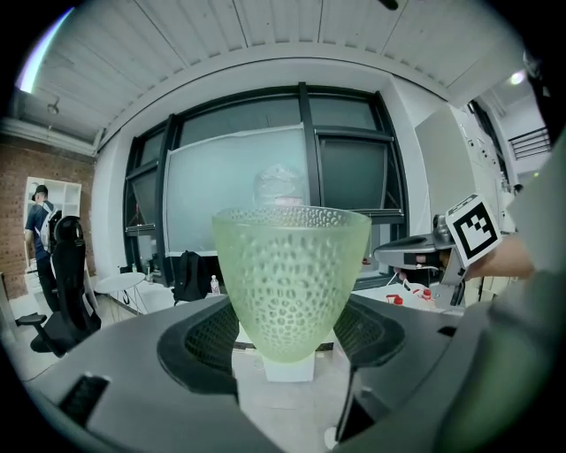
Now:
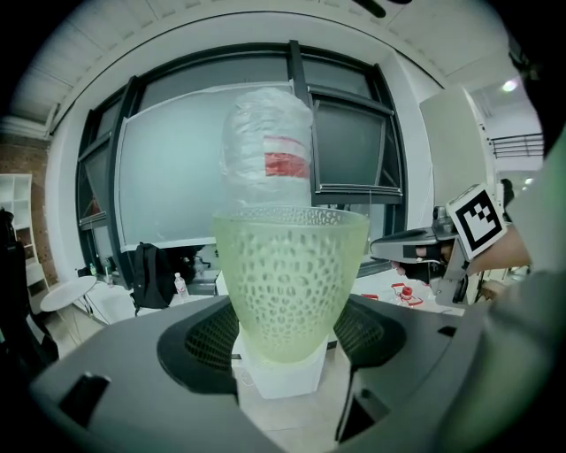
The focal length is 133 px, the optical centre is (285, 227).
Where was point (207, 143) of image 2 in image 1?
[239, 179]
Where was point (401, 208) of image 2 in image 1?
[404, 227]
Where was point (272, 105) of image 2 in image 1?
[279, 177]
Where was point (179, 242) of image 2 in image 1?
[215, 252]
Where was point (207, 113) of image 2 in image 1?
[238, 155]
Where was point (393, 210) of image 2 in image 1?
[397, 229]
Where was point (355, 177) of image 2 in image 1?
[360, 201]
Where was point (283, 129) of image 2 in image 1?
[286, 192]
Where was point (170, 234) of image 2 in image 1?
[209, 245]
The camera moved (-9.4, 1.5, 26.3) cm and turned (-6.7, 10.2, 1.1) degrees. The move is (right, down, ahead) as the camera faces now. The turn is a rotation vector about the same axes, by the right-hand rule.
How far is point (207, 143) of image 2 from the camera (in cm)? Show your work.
In image 1: (239, 179)
Lens distortion: too large to triangulate
Depth by eye ≈ 77.4 cm
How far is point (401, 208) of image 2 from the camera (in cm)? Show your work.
In image 1: (404, 227)
Lens distortion: too large to triangulate
Depth by eye ≈ 97.3 cm
